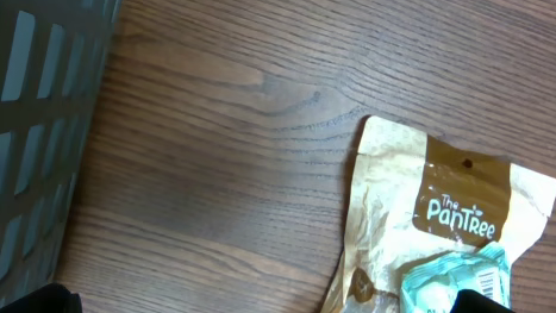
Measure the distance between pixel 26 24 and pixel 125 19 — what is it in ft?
0.415

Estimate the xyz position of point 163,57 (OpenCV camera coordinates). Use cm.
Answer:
(-7.4, -6.4, 24.8)

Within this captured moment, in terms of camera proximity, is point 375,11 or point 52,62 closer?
point 52,62

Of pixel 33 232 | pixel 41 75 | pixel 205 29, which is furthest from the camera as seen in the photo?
pixel 205 29

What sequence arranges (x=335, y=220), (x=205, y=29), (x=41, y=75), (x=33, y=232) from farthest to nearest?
(x=335, y=220) → (x=205, y=29) → (x=33, y=232) → (x=41, y=75)

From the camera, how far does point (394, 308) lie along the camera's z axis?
0.851 ft

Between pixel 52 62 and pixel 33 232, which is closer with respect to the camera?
pixel 52 62

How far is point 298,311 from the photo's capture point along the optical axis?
0.286 meters

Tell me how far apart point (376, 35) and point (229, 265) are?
7.41 inches

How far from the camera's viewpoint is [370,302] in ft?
0.857

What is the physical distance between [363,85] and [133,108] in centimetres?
15.3

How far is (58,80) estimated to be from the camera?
168mm

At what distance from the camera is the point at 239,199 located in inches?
10.54

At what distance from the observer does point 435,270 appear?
248 millimetres

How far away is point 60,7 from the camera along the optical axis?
0.491 feet

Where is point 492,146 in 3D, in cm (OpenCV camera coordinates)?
(15.1, -0.7, 27.9)

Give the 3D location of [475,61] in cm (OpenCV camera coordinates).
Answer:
(13.3, -6.4, 26.9)

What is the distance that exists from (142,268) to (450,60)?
0.258 m

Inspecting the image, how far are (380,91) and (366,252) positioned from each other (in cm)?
11.0

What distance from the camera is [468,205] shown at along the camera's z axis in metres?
0.258

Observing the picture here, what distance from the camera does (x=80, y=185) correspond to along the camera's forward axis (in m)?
0.255

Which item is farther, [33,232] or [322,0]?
[322,0]

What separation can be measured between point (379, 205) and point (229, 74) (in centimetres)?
13.0
